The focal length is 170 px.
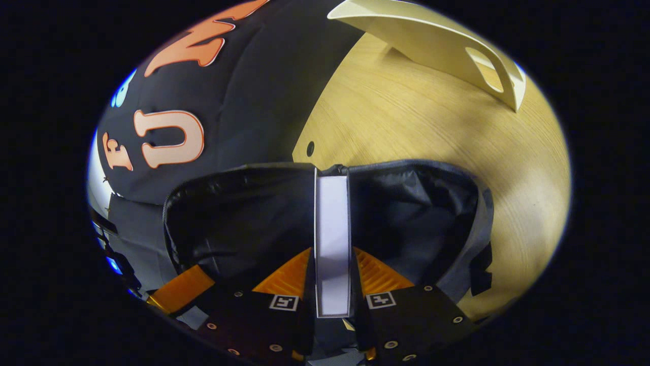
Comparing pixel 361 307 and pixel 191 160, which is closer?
pixel 361 307

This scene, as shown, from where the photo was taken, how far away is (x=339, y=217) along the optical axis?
0.501ft

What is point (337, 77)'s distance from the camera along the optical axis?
425 mm

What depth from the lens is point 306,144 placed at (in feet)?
2.006

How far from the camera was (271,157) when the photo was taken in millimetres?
718

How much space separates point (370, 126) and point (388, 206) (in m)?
0.198

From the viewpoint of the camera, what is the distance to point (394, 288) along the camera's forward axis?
72mm

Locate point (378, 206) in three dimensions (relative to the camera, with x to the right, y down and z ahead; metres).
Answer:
(0.083, 0.035, 0.252)

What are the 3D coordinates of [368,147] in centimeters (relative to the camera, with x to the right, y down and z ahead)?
(8.8, -9.4, 33.0)

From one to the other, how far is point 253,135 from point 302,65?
0.348 metres

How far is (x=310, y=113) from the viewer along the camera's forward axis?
58.3cm

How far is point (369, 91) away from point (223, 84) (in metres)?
0.425

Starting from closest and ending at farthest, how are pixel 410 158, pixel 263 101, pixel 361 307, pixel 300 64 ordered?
pixel 361 307 → pixel 410 158 → pixel 300 64 → pixel 263 101

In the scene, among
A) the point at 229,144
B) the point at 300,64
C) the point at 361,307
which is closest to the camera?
the point at 361,307

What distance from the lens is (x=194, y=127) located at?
1.280 ft

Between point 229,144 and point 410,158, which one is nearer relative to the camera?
point 410,158

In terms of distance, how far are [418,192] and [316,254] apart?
154 mm

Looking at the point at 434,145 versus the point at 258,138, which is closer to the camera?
the point at 434,145

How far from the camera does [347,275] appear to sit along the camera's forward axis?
13.1cm

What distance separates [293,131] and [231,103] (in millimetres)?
297

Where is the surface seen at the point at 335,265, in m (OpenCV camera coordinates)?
(0.008, 0.081, 0.134)

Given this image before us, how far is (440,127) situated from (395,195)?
0.140m

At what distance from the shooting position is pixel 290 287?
8.2 cm
